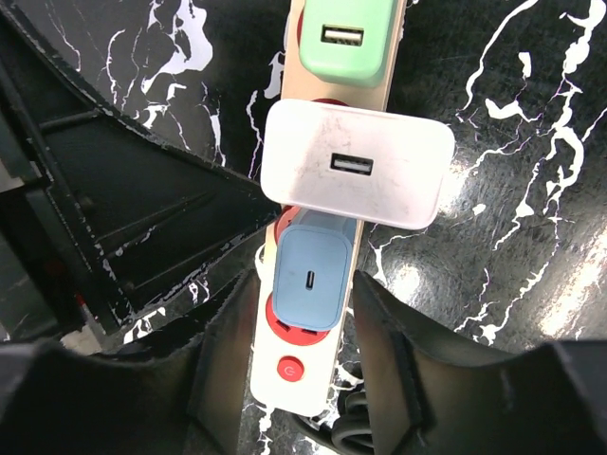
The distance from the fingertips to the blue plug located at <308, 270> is 1.4 cm.
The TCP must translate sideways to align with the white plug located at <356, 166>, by 1.6 cm to the right.
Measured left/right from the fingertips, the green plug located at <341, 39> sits 1.2 cm to the right.
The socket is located 8.4 cm from the end effector's fingertips.
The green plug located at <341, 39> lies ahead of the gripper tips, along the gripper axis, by 3.4 cm.
